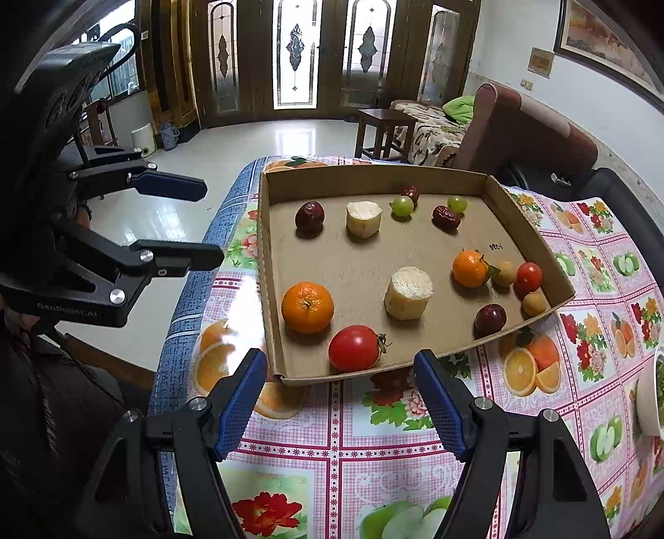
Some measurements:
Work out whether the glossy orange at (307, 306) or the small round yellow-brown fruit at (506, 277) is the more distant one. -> The small round yellow-brown fruit.
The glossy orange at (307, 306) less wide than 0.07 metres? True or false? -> True.
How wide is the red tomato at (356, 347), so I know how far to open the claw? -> 35 millimetres.
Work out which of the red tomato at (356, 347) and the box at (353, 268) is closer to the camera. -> The red tomato.
